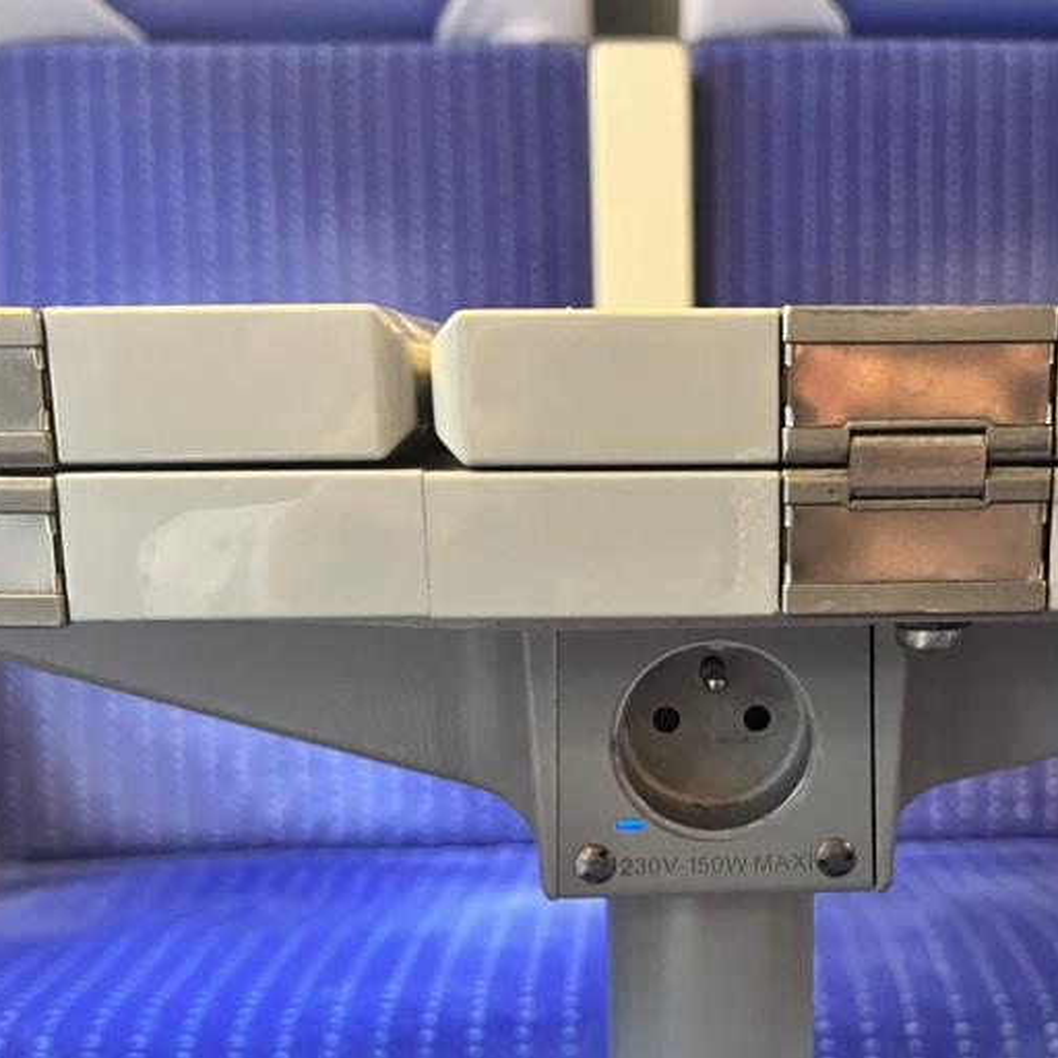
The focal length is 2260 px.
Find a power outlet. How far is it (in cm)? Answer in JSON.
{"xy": [711, 763], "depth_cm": 44.5}
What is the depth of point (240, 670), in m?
0.436
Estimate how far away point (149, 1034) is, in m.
0.589
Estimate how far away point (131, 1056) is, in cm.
58.1
